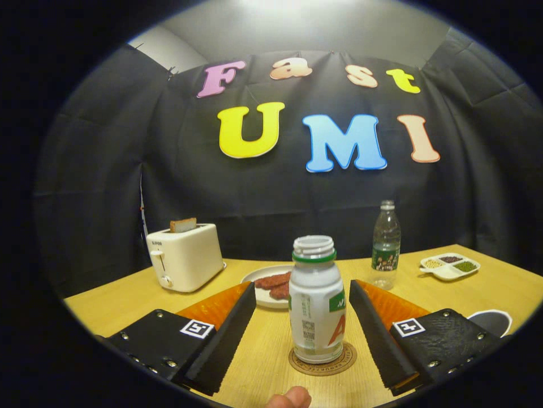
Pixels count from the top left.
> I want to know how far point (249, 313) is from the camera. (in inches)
4.5 inches, roughly.
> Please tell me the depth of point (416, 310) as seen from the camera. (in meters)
Approximately 0.066 meters.
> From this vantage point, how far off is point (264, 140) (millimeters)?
Roughly 734 millimeters from the viewpoint.
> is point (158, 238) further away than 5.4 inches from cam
Yes
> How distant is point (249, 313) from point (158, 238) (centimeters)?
About 30.8 centimeters, straight-line.
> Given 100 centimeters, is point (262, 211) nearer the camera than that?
Yes
